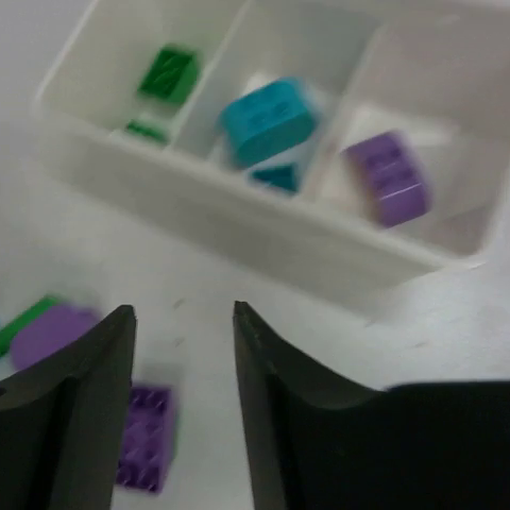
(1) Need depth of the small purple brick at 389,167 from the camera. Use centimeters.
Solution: 26.4 centimeters.
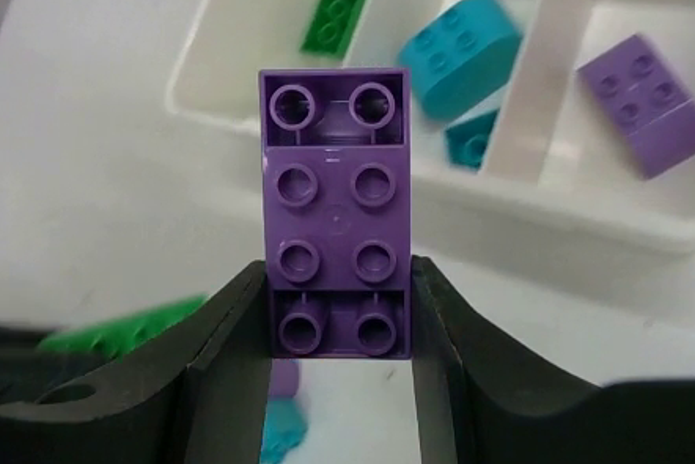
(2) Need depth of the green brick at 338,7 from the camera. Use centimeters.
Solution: 37.2 centimeters.
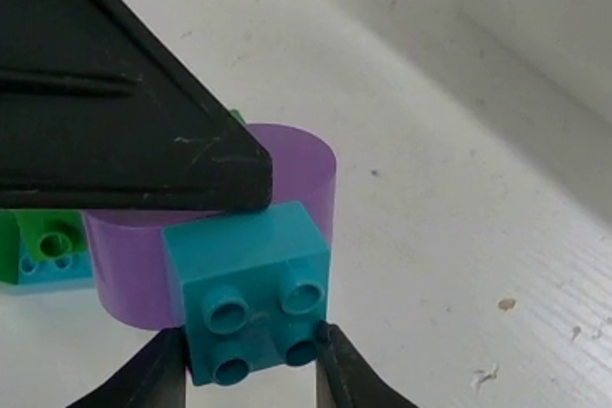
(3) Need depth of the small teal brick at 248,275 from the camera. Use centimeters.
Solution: 12.8 centimeters.
